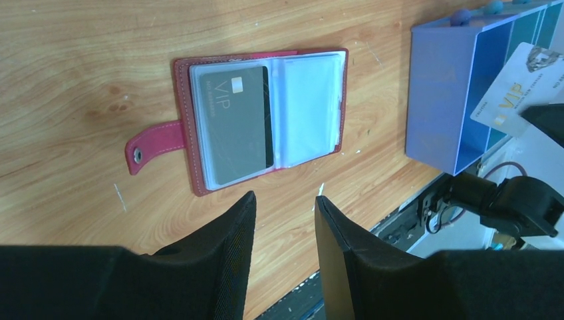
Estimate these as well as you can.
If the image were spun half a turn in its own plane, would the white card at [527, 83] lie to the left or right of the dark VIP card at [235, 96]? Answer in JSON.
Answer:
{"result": "left"}
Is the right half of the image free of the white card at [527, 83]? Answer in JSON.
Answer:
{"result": "no"}
